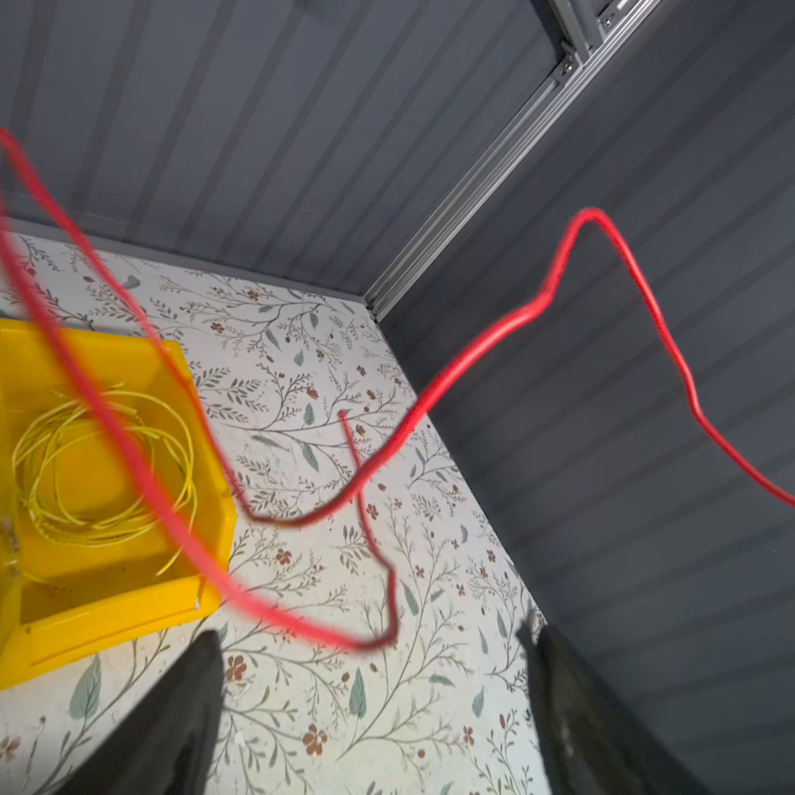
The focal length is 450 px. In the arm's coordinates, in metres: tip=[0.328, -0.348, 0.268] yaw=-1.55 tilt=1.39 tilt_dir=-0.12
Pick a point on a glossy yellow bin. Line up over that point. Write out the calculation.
Glossy yellow bin: at (42, 633)
Going straight down, the gripper lands: below the picture
Gap right in the picture ≈ -0.051 m
Gap up in the picture ≈ 0.063 m
Picture right, in the arm's axes = (cos(yaw), sin(yaw)) = (cos(-1.55), sin(-1.55)) = (0.021, -1.000)
Picture up, in the arm's axes = (-sin(yaw), cos(yaw)) = (1.000, 0.021)
Move = gap right × picture right + gap up × picture up = -0.051 × (0.021, -1.000) + 0.063 × (1.000, 0.021) = (0.062, 0.052) m
Goal = tip + move = (0.328, -0.348) + (0.062, 0.052) = (0.390, -0.296) m
Distance to move = √(0.062² + 0.052²) = 0.081 m
Lined up to begin with (within 0.02 m)? 0.081 ≥ 0.02, so no
